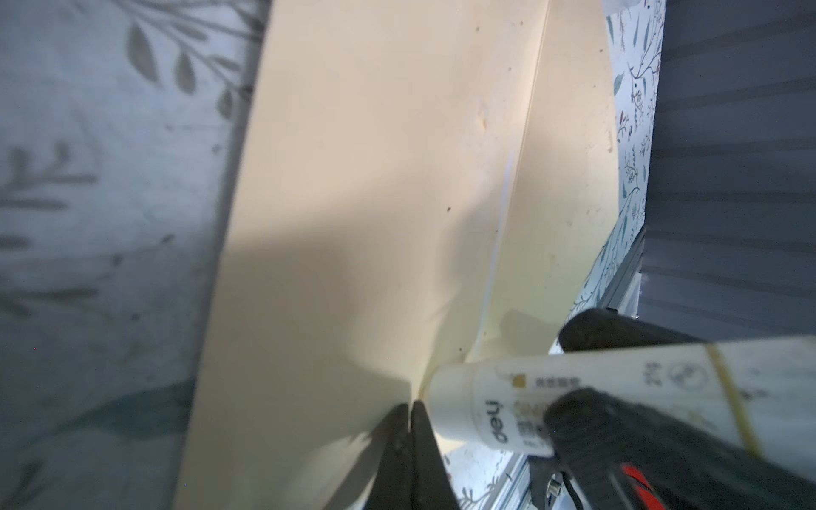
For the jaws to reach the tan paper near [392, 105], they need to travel 0.3 centimetres left, 8.7 centimetres up and 1.9 centimetres forward.
